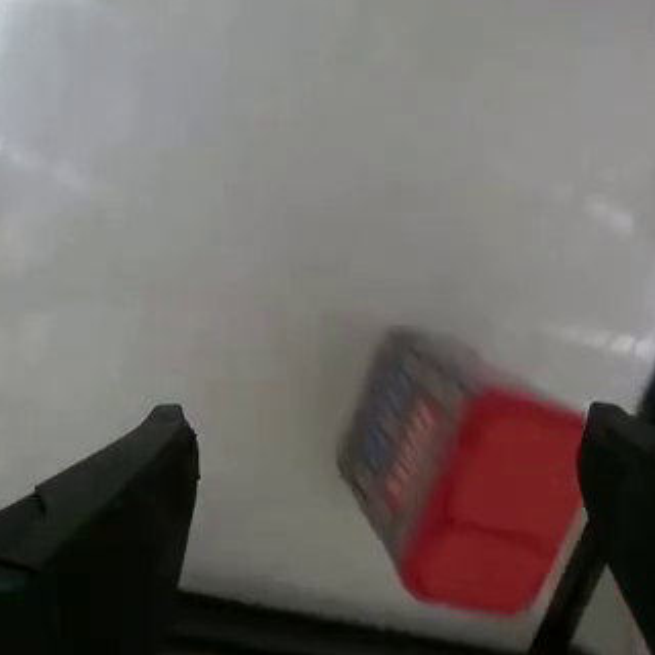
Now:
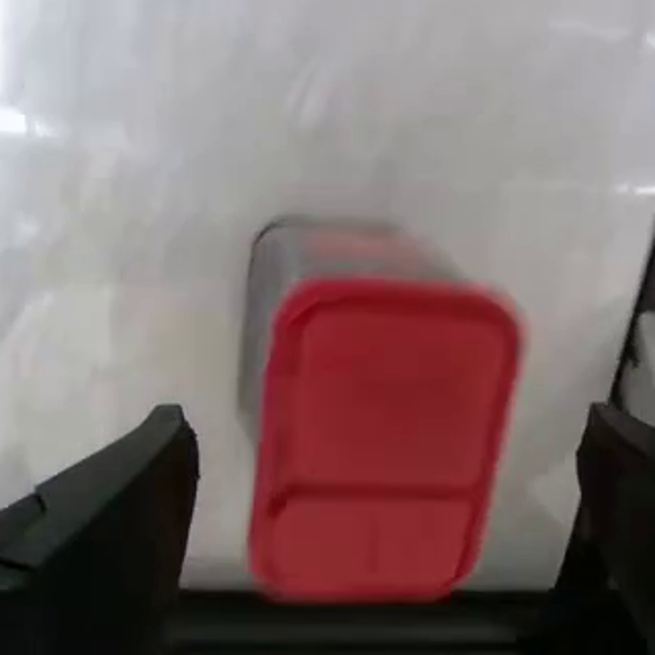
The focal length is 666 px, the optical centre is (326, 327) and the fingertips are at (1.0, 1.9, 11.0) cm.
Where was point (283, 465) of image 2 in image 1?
[449, 503]
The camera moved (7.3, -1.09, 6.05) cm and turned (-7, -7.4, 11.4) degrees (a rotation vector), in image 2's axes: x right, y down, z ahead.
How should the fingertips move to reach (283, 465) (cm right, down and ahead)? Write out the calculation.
Same point in image 1: (449, 503)
Lens distortion: small
Without the rotation = (449, 503) rotated by (7, 7.4, -11.4) degrees = (562, 387)
Parallax in x = 562 − 283 = 279 px
Pixels from centre = 562 − 326 = 236 px
Depth = (focal length × move right − pixels from centre × move ahead) / parallax = (666 × 7.3 − 236 × 6.05) / 279 = (4861.8 − 1427.8) / 279 = 3434 / 279 = 12.3 cm
Right of the camera = (x − centre x) × depth / focal length = (283 − 326) × 12.3 / 666 = -0.8 cm
Down from the camera = (y − centre y) × depth / focal length = (465 − 327) × 12.3 / 666 = 2.5 cm
From the fingertips = (right, down, depth) − fingertips = (-0.8, 2.5, 12.3) − (1.0, 1.9, 11.0) = (-1.8, 0.6, 1.3) cm
Is that point where the fingertips would close? maybe
